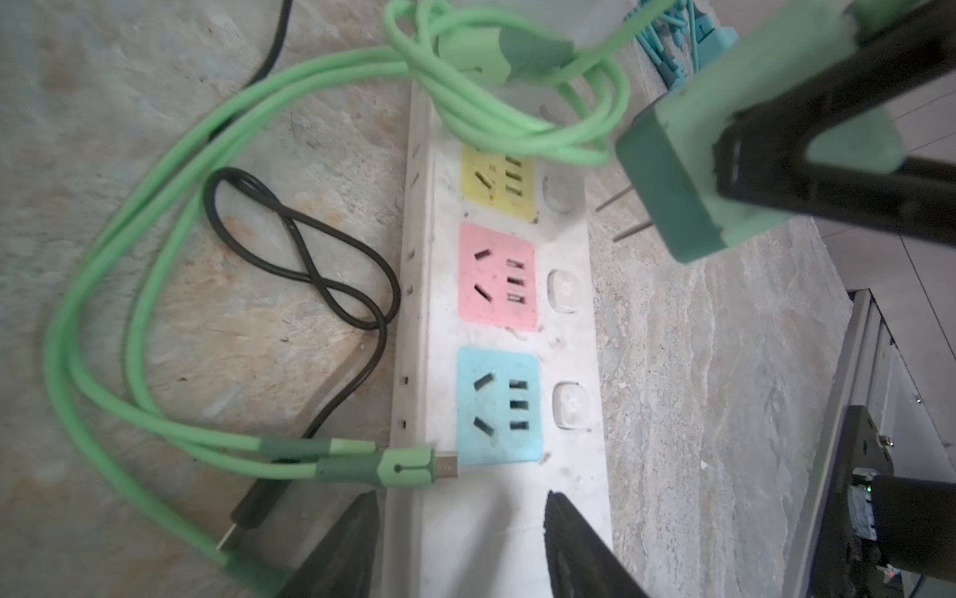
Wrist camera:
the white power strip z-depth	10 centimetres
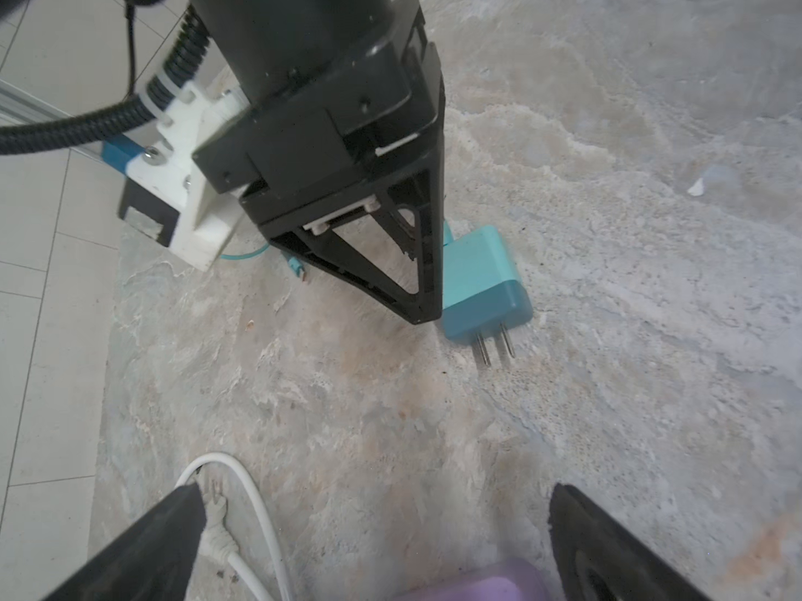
the plug at (485, 296) z-depth	17 centimetres
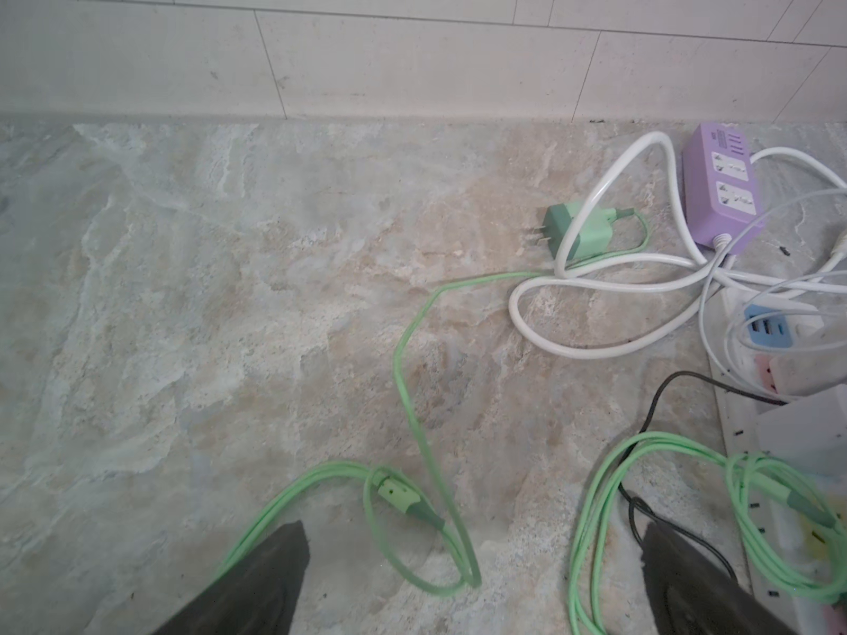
the purple power strip z-depth	33 centimetres
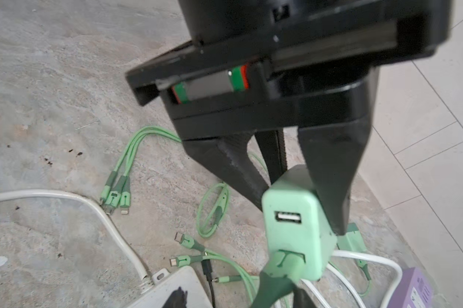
the charger at (299, 232) z-depth	11 centimetres
